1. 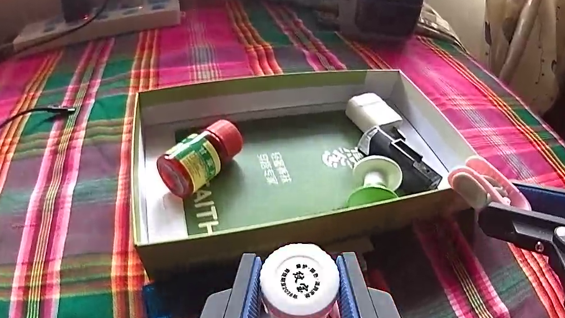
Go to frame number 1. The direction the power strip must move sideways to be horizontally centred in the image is right.
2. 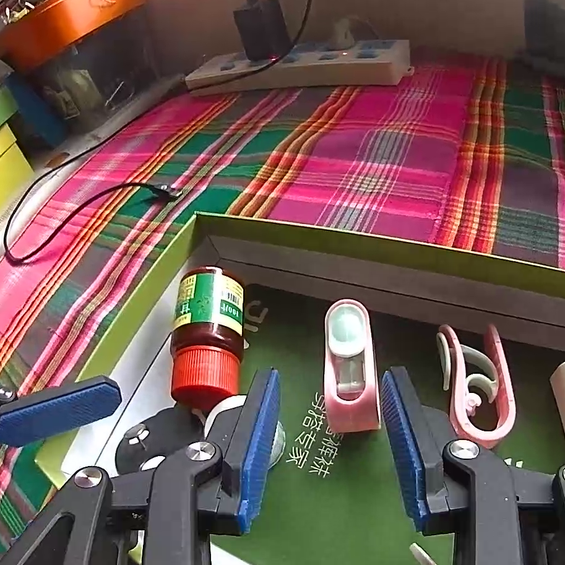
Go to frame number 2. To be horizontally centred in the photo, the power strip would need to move left.
